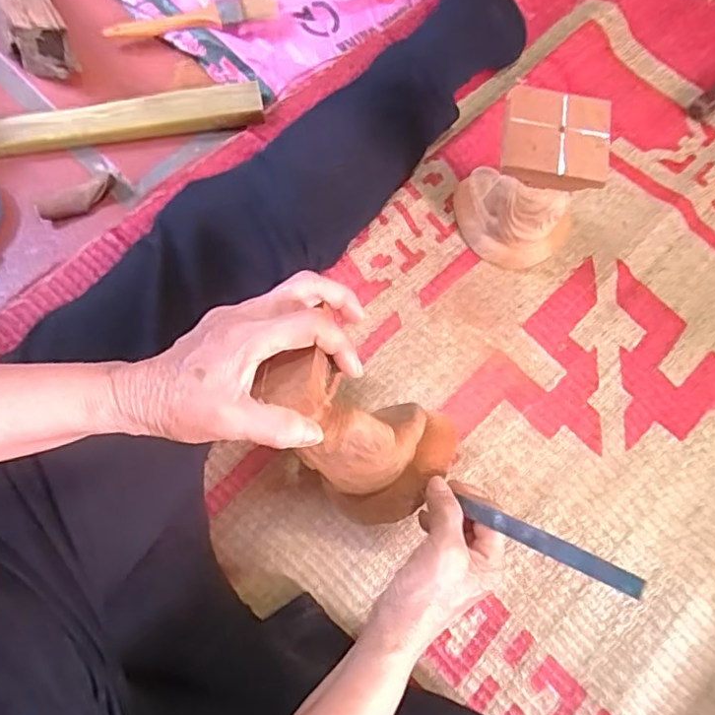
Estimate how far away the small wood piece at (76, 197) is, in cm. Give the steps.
Edges: (38, 214), (116, 180)
Physical size ≈ 8.2 cm
Size in pixels = √((116 − 38)² + (214 − 180)²) = 85 px
Focal length ≈ 590 px
Distance = focal length × physical size ÷ size in pixels = 590 × 8.2 ÷ 85 = 56.9 cm
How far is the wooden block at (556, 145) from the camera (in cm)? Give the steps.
Edges: (502, 136), (610, 136)
Physical size ≈ 8.0 cm
Size in pixels = 610 − 502 = 108 px
Distance = focal length × physical size ÷ size in pixels = 590 × 8.0 ÷ 108 = 43.7 cm
